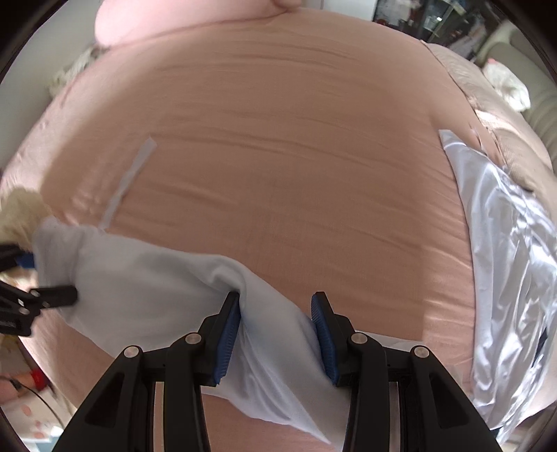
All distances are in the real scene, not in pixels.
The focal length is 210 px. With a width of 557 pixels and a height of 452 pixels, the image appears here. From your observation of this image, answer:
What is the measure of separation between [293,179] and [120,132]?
291mm

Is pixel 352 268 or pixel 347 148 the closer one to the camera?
pixel 352 268

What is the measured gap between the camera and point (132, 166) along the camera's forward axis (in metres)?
0.208

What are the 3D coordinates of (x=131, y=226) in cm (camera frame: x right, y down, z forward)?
(-15.0, -1.5, 18.1)

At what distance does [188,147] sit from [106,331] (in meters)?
0.212

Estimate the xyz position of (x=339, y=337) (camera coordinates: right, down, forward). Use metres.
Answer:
(0.024, 0.038, 0.075)

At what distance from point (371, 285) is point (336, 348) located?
10.0cm

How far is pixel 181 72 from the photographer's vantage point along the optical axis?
28.5 cm

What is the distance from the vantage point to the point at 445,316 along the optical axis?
14.0cm

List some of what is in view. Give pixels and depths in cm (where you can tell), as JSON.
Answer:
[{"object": "shiny garment", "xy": [508, 278]}, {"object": "sheet", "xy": [279, 139], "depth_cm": 20.7}, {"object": "strap", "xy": [128, 180], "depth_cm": 20.1}]

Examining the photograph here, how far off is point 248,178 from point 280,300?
0.127m

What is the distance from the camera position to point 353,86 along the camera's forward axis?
9.60 inches

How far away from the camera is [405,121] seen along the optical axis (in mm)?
219

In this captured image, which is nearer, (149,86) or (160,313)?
(160,313)

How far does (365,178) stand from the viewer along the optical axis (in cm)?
18.8

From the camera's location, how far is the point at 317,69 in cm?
26.2

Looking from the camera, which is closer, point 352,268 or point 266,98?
point 352,268

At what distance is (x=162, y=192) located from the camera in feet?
0.628
